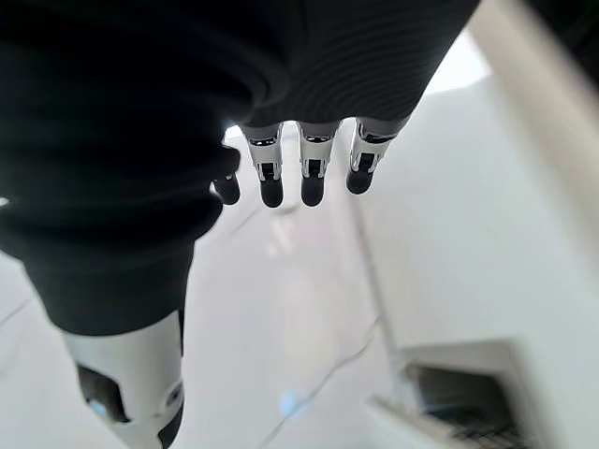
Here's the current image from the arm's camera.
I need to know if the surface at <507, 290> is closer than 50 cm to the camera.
yes
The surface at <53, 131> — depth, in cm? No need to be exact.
It's about 4 cm away.
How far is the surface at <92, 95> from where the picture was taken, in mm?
41 mm or so.
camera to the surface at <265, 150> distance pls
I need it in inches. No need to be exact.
About 6 in from the camera.
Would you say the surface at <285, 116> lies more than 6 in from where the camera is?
no
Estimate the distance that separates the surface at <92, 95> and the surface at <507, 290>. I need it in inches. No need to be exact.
I get 11 in.
